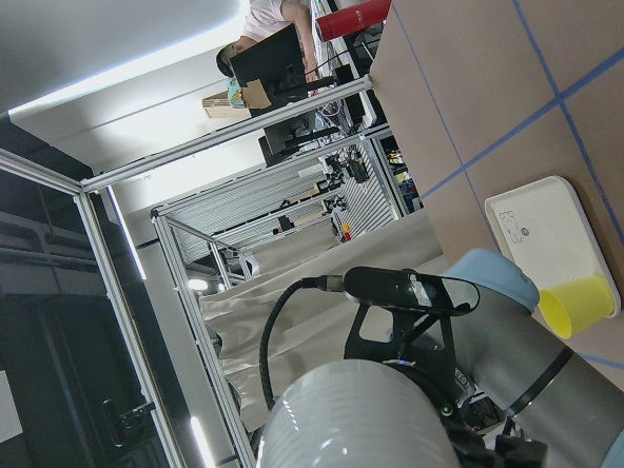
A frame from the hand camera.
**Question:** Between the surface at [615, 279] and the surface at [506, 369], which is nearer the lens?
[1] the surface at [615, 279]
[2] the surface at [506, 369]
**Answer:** 2

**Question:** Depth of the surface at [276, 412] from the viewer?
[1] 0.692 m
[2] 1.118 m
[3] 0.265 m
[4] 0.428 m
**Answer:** 3

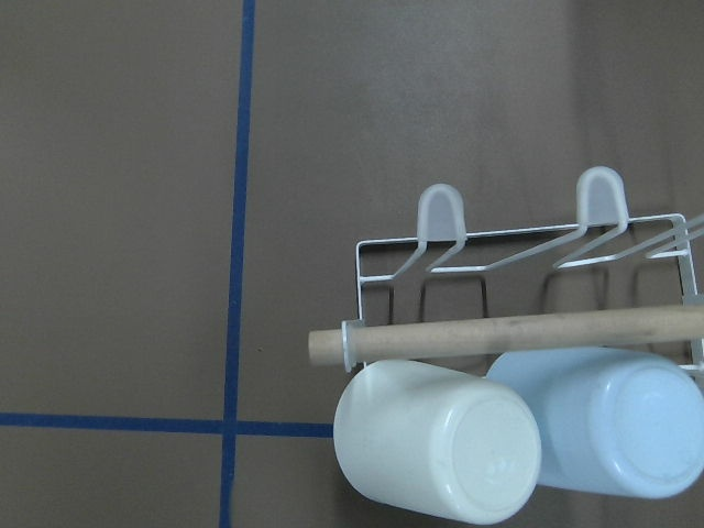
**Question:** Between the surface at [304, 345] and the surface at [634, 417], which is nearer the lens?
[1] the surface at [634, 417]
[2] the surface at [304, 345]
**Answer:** 1

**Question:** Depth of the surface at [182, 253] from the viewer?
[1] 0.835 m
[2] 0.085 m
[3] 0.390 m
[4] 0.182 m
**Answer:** 3

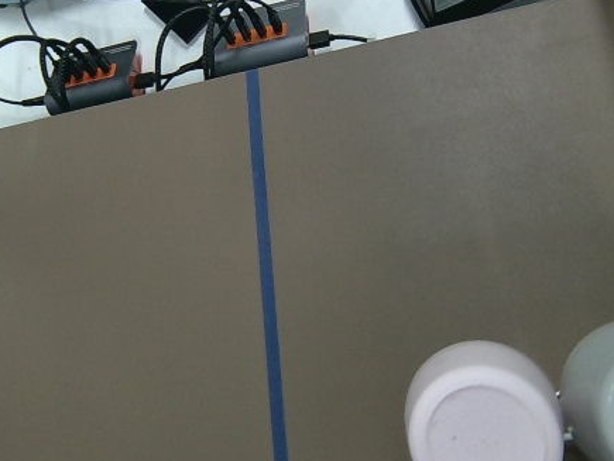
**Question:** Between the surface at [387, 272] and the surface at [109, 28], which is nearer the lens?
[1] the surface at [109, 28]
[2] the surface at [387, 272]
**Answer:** 2

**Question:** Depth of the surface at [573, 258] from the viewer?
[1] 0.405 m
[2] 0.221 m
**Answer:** 1

